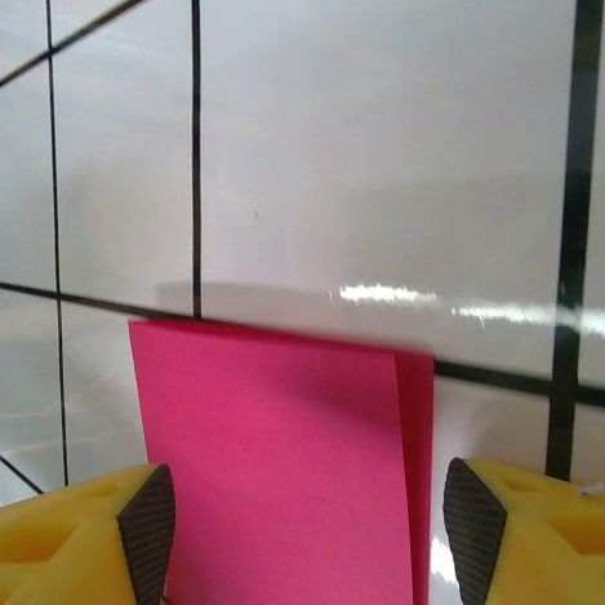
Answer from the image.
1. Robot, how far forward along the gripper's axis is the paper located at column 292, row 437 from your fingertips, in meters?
0.027
